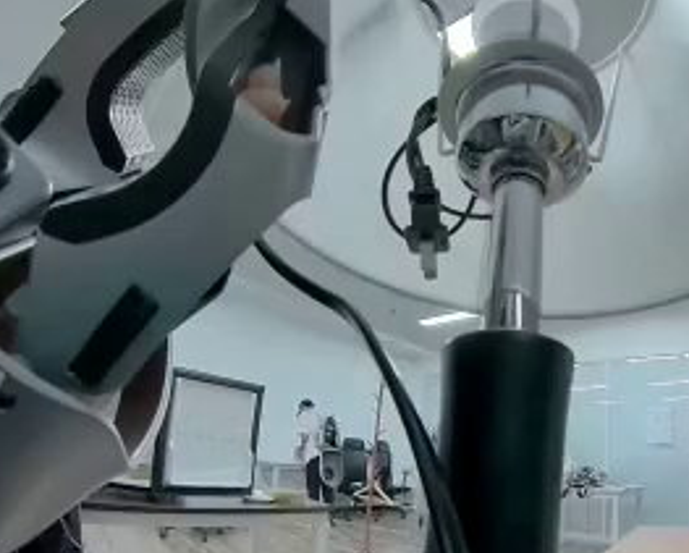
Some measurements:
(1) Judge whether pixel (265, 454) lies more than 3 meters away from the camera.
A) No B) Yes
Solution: B) Yes
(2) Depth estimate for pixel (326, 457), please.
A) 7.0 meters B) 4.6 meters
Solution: B) 4.6 meters
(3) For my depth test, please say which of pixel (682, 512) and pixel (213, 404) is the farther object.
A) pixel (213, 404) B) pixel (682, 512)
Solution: B) pixel (682, 512)
